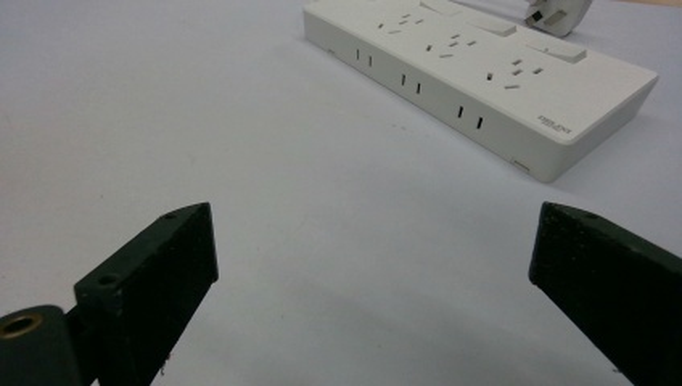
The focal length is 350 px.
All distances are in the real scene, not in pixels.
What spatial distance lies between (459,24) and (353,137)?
111mm

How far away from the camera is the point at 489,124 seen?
175 millimetres

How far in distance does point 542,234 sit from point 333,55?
0.695 feet

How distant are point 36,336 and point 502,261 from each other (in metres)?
0.140

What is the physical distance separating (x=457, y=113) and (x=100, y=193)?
7.56 inches

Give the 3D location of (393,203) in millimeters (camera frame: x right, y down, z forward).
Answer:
(25, 5, 162)

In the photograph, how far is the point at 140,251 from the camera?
6.7cm

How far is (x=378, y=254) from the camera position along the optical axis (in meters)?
0.144

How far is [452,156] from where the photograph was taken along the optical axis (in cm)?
18.1

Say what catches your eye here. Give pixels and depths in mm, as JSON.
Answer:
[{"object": "power strip", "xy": [475, 73], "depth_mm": 189}]

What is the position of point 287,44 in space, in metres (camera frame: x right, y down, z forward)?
(-0.043, -0.119, 0.279)

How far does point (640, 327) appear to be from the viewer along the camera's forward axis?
2.63 inches

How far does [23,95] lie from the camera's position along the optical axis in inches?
9.82

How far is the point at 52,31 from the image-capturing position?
327mm

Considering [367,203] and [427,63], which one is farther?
[427,63]

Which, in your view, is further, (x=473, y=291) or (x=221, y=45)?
(x=221, y=45)

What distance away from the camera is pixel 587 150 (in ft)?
0.562

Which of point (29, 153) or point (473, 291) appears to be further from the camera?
point (29, 153)
